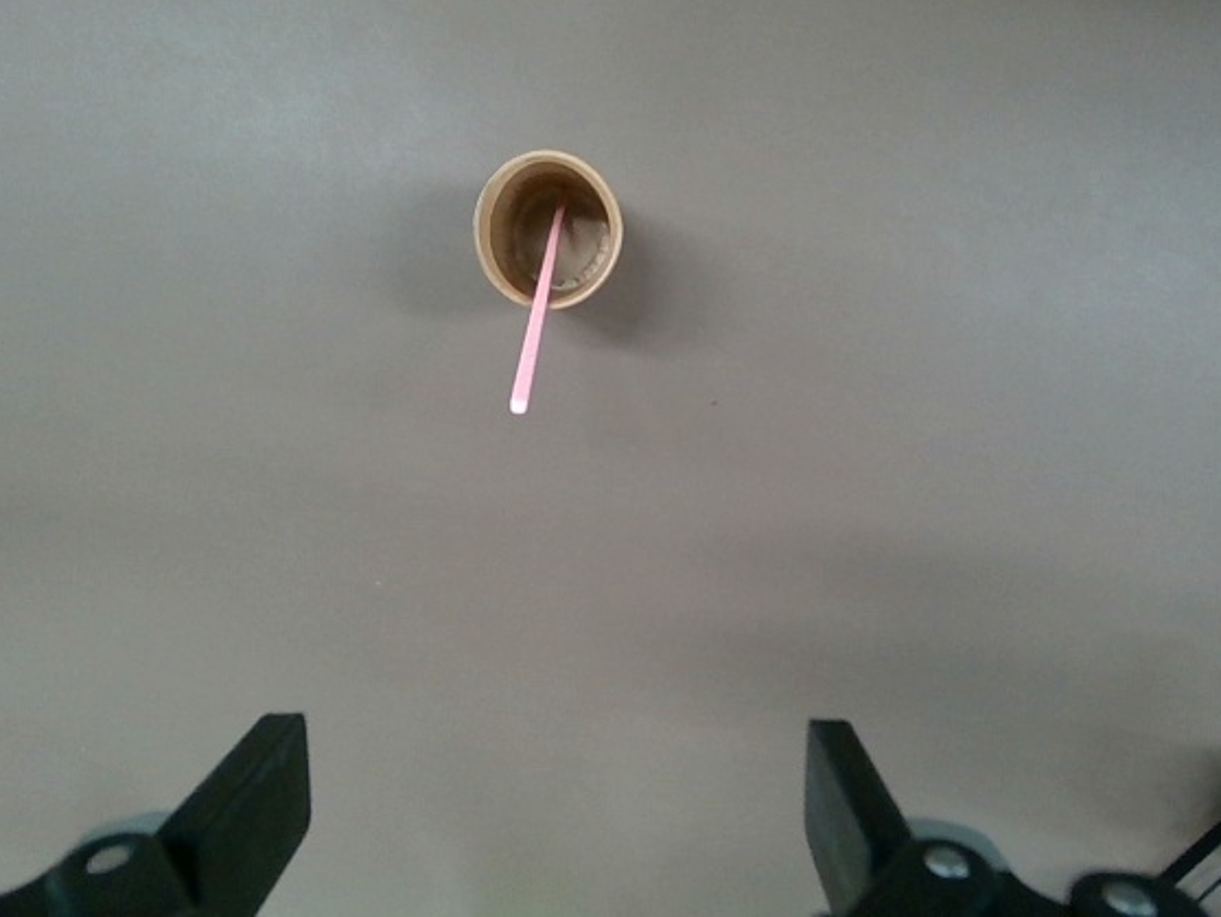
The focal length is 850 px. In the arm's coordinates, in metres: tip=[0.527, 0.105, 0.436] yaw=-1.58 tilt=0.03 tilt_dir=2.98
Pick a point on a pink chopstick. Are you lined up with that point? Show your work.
Pink chopstick: pixel (552, 250)
Going straight down, the gripper lands at: (603, 427)
Gap right in the picture ≈ -0.027 m
Gap up in the picture ≈ 0.117 m
Picture right, in the arm's axes = (cos(yaw), sin(yaw)) = (cos(-1.58), sin(-1.58)) = (-0.009, -1.000)
Picture up, in the arm's axes = (-sin(yaw), cos(yaw)) = (1.000, -0.009)
Move = gap right · picture right + gap up · picture up = -0.027 · (-0.009, -1.000) + 0.117 · (1.000, -0.009) = (0.117, 0.026) m
Goal = tip + move = (0.527, 0.105) + (0.117, 0.026) = (0.644, 0.131) m
Distance to move = √(0.117² + 0.026²) = 0.120 m
Lined up (within 0.02 m)? 0.120 ≥ 0.02, so no
